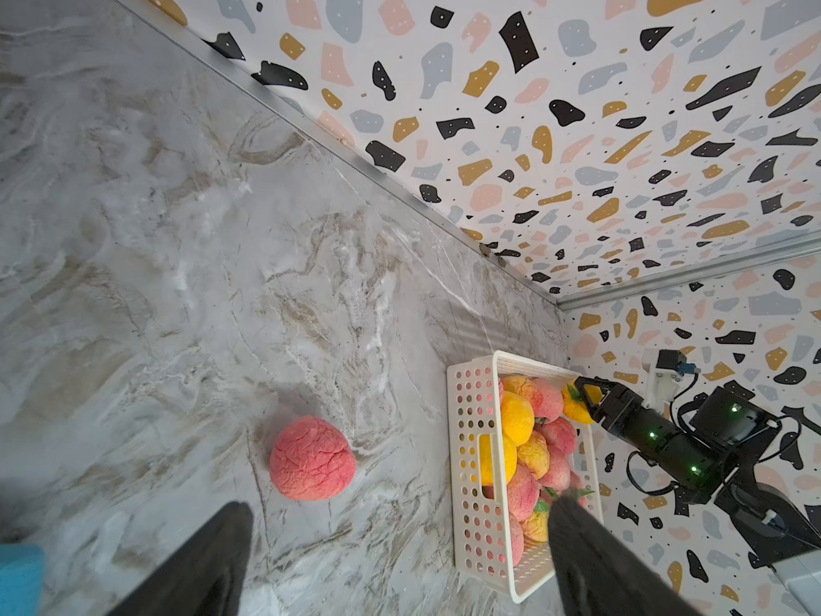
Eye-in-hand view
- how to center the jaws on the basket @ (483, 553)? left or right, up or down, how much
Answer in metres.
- 0.091m to the right, 0.296m down
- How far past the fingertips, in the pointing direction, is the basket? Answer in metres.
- 0.168m
